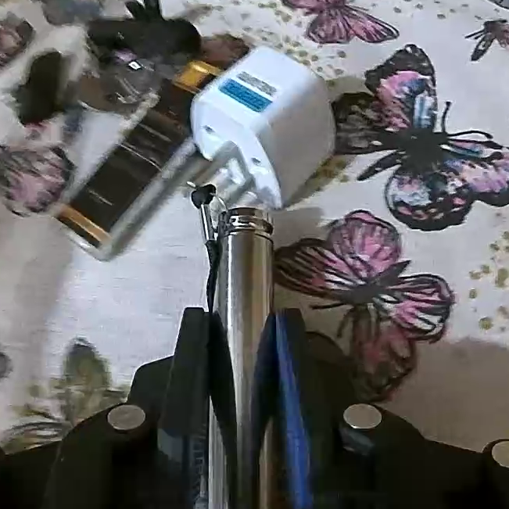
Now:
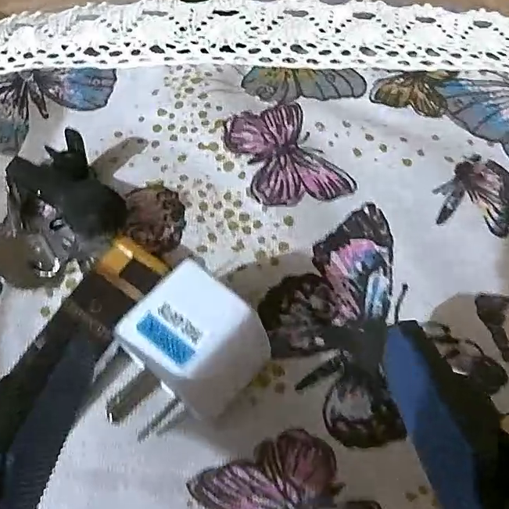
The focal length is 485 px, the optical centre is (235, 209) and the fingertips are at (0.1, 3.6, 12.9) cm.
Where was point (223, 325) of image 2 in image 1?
[297, 83]
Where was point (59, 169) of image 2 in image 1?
[138, 17]
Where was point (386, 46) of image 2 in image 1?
out of view
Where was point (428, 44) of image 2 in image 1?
out of view
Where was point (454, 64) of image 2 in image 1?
out of view
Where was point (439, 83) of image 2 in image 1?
out of view
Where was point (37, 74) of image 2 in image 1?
out of view
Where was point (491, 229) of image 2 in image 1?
out of view
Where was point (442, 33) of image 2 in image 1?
out of view
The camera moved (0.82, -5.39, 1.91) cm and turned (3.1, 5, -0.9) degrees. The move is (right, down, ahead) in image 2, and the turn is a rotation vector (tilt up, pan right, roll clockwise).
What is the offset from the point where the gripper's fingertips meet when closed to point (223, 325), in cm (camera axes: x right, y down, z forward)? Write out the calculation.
In image 1: (297, 83)
Lens distortion: small
With the camera's turn undone = (297, 83) rotated by (-3.1, -5, 0.9) degrees = (256, 112)
Disparity in y = 112 − 325 = -213 px
Pixels from centre = 112 − 209 = -97 px
Depth = (focal length × move down − pixels from centre × move ahead) ÷ disparity = (485 × (-5.39) − (-97) × 1.91) ÷ (-213) = (-2614.15 − (-185.27)) ÷ (-213) = -2428.88 ÷ (-213) = 11.4 cm
Right of the camera = (x − centre x) × depth ÷ focal length = (223 − 235) × 11.4 ÷ 485 = -0.3 cm
Down from the camera = (y − centre y) × depth ÷ focal length = (325 − 209) × 11.4 ÷ 485 = 2.7 cm
From the fingertips = (right, down, depth) − fingertips = (-0.3, 2.7, 11.4) − (0.1, 3.6, 12.9) = (-0.4, -0.9, -1.5) cm
Between the fingers? maybe
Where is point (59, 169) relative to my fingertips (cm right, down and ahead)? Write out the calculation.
In image 1: (138, 17)
Lens distortion: too large to triangulate
Depth ≈ 16.7 cm
Right of the camera ≈ -6.4 cm
Down from the camera ≈ -1.5 cm
From the fingertips = (right, down, depth) − fingertips = (-6.4, -1.5, 16.7) − (0.1, 3.6, 12.9) = (-6.5, -5.1, 3.8) cm
Between the fingers? no
